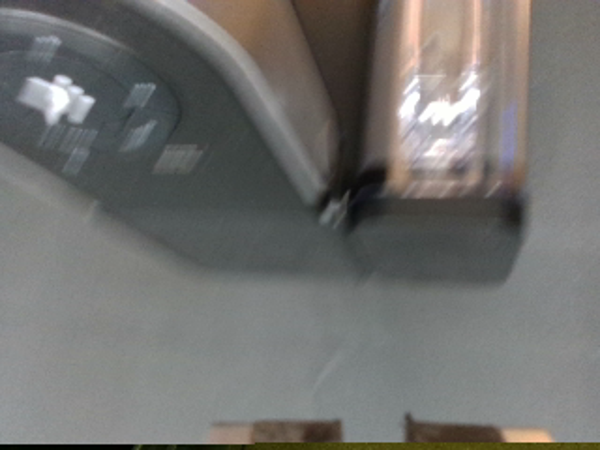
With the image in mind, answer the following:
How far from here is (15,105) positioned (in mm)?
173

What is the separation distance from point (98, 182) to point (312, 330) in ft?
0.86

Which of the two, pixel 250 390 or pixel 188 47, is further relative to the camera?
pixel 250 390

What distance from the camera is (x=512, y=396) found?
1.353 ft

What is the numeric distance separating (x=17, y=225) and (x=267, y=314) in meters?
0.28

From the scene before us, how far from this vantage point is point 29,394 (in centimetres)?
50.4

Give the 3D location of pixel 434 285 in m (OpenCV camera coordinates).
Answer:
(0.097, 0.049, 0.450)

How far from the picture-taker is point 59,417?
489 mm

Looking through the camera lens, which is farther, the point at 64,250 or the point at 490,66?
the point at 64,250

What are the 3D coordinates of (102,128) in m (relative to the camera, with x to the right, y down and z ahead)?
(-0.066, -0.030, 0.184)

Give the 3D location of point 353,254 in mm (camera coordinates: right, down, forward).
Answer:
(23, 16, 303)

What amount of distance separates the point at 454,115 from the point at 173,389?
13.69 inches

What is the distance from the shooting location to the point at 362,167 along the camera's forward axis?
0.872ft

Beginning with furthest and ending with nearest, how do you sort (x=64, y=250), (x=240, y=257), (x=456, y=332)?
(x=64, y=250) > (x=456, y=332) > (x=240, y=257)

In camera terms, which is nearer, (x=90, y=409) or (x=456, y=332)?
(x=456, y=332)

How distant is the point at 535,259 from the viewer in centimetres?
43.6

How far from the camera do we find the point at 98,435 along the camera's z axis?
47.6 centimetres

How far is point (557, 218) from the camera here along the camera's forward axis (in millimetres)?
440

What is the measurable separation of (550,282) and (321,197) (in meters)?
0.27

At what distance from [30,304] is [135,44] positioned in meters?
0.47

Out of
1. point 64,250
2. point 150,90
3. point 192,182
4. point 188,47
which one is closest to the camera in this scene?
point 188,47

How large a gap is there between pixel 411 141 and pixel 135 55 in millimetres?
132

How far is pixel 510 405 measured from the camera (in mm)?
411
